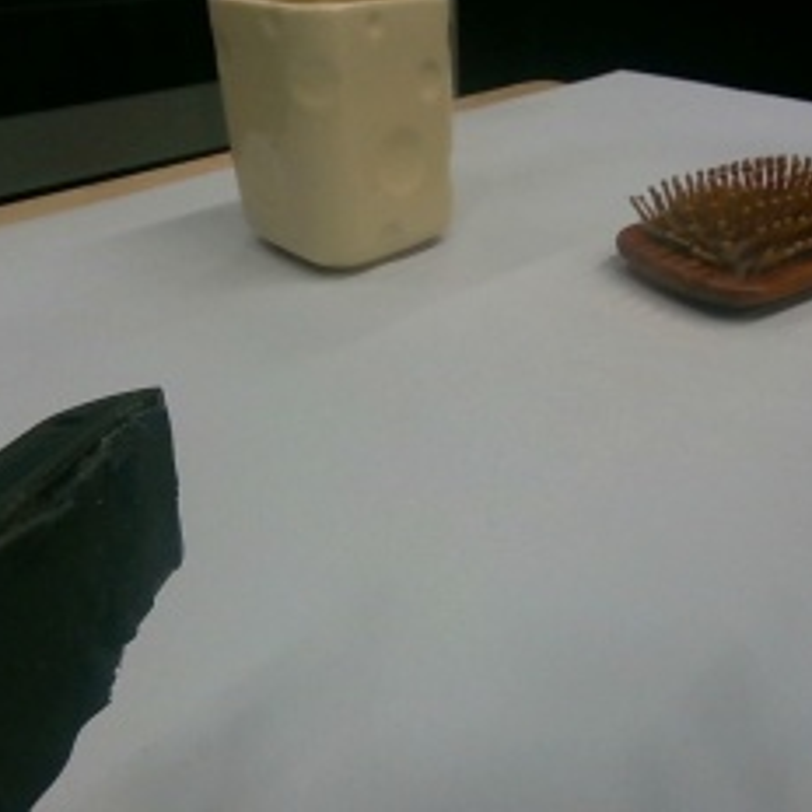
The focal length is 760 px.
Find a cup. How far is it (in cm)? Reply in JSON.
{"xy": [334, 43], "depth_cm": 29.0}
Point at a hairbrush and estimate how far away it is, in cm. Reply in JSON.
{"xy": [764, 225], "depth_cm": 31.8}
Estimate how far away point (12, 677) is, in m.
0.06
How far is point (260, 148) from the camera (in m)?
0.33
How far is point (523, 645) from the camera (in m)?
0.18
